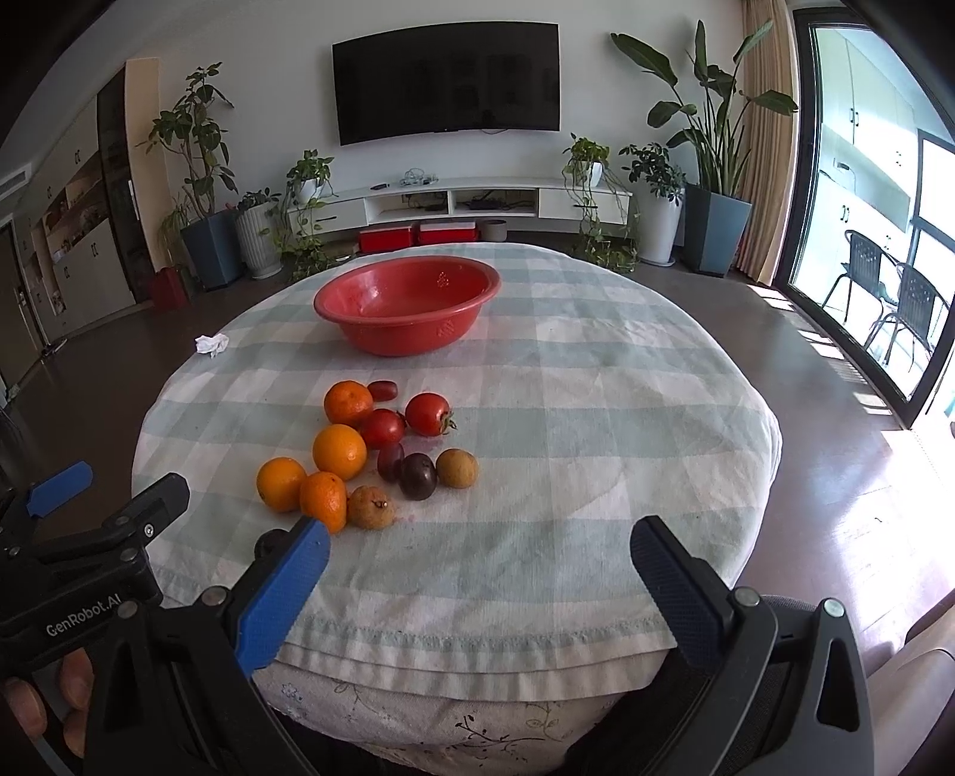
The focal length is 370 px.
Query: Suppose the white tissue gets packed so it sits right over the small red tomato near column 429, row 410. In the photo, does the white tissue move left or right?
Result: right
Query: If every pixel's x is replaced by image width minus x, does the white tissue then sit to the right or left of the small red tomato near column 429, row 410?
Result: right
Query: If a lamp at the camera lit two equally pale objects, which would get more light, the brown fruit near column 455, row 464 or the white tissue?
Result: the brown fruit
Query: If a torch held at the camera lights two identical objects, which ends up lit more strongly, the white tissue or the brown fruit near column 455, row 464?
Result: the brown fruit
